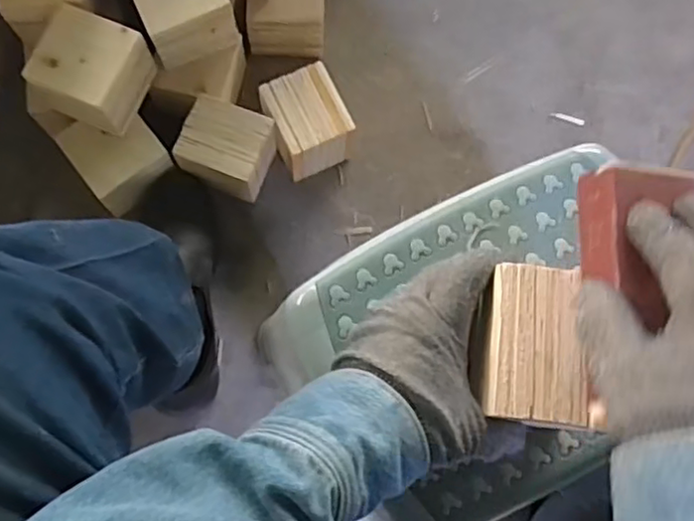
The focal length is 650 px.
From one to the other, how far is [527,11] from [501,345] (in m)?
0.68

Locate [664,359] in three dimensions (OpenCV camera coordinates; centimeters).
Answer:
(15.0, 4.7, 31.8)

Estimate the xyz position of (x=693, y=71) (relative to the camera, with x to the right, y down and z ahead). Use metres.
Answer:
(0.463, -0.253, 0.903)

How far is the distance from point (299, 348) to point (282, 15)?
1.649 ft

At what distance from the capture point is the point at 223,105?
2.472 feet

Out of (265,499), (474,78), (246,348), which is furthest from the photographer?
(474,78)

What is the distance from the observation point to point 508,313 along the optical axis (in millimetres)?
401

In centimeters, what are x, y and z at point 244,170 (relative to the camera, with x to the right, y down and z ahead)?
(-11.6, -10.2, 73.6)

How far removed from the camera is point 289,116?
2.446 ft

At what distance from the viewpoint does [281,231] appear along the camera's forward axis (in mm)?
813

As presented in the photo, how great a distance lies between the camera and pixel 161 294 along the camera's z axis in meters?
0.62

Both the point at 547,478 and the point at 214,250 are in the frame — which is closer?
the point at 547,478

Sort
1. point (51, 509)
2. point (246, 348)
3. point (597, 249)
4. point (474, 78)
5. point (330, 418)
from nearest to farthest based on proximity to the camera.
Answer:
point (51, 509)
point (330, 418)
point (597, 249)
point (246, 348)
point (474, 78)

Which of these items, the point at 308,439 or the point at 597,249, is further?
the point at 597,249

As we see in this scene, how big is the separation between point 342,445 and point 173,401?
0.39m

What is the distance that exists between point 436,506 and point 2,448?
0.29 m

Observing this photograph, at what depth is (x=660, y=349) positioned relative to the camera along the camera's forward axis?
32.3 centimetres

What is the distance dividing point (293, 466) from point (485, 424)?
131 mm

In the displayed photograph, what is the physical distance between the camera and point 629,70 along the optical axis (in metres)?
0.88

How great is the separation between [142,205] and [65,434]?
1.630 feet

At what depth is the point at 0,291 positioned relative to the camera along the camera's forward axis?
1.064 feet

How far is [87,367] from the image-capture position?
361mm

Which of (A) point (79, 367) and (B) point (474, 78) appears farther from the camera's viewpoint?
(B) point (474, 78)
